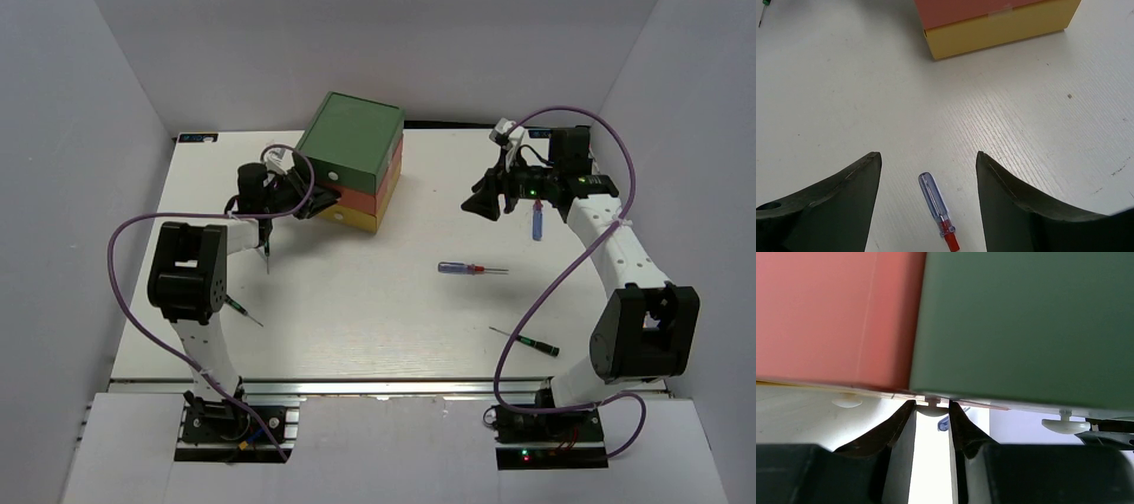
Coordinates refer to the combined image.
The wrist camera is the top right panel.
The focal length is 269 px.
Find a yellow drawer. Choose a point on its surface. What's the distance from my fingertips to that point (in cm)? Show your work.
Where the fingertips would meet: pixel (928, 159), depth ~ 14.9 cm
Yellow drawer: pixel (1000, 30), depth ~ 36.1 cm
Ahead = object depth - fingertip depth = 36.1 - 14.9 = 21.2 cm
Right of the fingertips ~ 9.0 cm
Down from the fingertips ~ -15.1 cm
Straight-line distance = sqrt(ahead**2 + right**2 + down**2) = sqrt(21.2**2 + 9.0**2 + (-15.1)**2) = 27.5 cm
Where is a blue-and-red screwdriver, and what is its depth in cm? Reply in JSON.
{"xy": [938, 209], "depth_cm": 34.2}
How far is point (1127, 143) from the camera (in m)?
0.337
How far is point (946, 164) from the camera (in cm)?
36.4
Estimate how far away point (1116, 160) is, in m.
0.333
